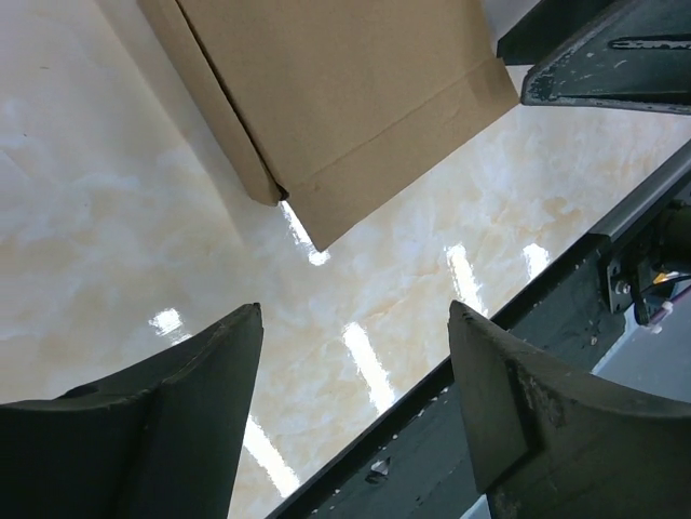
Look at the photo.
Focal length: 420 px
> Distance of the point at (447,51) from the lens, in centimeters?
18.0
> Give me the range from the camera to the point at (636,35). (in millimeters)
157
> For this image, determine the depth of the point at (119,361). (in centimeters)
16.7
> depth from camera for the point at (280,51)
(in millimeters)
144
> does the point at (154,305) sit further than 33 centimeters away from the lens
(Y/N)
N
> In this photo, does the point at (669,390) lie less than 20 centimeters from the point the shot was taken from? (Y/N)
N
